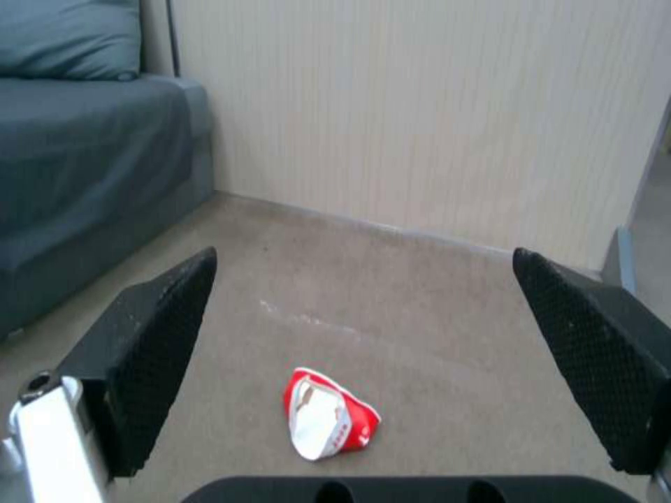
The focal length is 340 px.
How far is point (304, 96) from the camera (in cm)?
103.5
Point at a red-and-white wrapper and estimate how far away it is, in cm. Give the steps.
Pixel: (328, 423)
Edge pixels: (283, 396), (361, 448)
Apparent span = sqrt((361 - 283)^2 + (448 - 396)^2) = 94 px
Physical span ≈ 14.5 cm
Depth = focal length * physical span / apparent span = 340 * 14.5 / 94 = 52.4 cm
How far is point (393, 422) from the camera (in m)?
0.580
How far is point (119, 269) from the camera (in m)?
0.874
